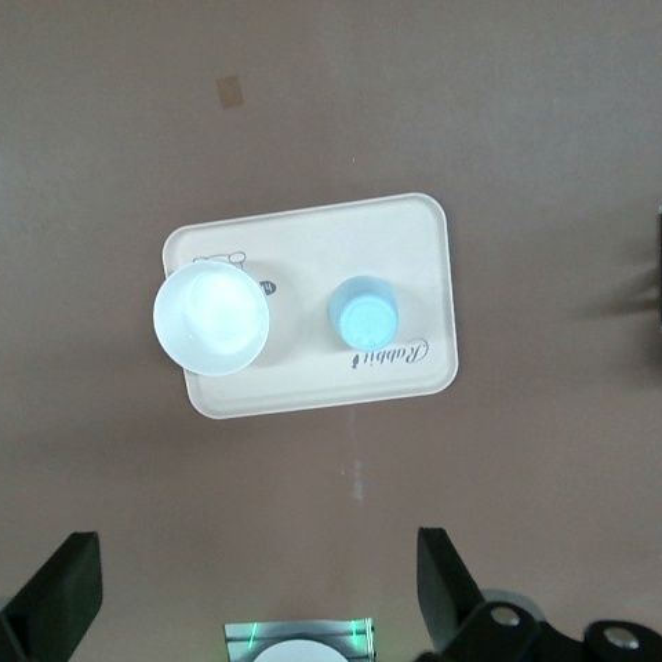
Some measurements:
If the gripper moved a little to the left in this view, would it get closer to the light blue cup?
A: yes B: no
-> B
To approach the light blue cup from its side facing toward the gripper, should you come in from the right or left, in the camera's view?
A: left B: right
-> A
